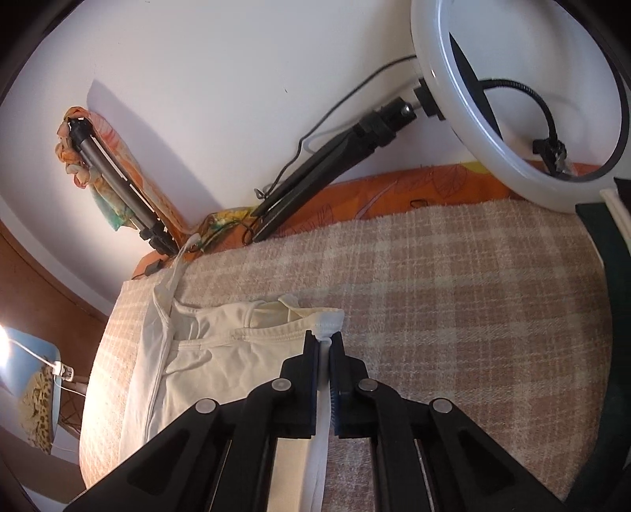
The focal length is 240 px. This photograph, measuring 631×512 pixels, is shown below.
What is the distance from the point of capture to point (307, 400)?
75mm

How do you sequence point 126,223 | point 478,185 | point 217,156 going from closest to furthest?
point 478,185, point 217,156, point 126,223

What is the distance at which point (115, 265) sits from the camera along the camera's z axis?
64.0 centimetres

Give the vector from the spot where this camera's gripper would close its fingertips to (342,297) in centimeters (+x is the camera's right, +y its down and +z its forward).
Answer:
(1.7, -1.7, 4.9)

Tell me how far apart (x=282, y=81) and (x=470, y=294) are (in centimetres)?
25.0

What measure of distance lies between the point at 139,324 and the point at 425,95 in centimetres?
47.7

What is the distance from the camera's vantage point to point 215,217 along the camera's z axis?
34.9 cm

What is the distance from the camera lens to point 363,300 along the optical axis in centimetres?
17.0

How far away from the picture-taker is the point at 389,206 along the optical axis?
219mm

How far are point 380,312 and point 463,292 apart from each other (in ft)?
0.192

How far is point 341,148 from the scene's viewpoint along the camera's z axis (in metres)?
0.189

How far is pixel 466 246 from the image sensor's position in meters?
0.155

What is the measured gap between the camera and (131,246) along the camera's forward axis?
506 millimetres

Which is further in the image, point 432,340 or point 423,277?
point 423,277

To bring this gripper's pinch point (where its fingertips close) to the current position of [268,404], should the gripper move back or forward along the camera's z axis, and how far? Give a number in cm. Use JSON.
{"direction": "back", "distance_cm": 6.1}

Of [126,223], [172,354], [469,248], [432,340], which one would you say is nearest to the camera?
[432,340]

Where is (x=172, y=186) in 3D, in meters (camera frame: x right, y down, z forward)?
(-0.234, -0.135, 0.321)

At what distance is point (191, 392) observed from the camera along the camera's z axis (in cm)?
18.2

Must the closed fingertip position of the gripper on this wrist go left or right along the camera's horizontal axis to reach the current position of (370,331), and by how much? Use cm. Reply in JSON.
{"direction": "right", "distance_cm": 3.3}

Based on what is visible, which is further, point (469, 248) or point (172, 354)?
point (172, 354)

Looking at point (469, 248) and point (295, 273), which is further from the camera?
point (295, 273)

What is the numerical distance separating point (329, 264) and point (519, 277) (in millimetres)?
151

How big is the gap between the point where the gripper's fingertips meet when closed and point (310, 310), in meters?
0.050

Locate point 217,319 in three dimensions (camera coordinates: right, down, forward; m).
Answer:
(-0.101, 0.048, 0.224)

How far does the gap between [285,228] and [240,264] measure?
6.4 cm

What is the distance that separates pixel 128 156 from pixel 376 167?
1.175 ft

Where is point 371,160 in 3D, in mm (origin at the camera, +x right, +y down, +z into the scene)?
(59, -123, 248)
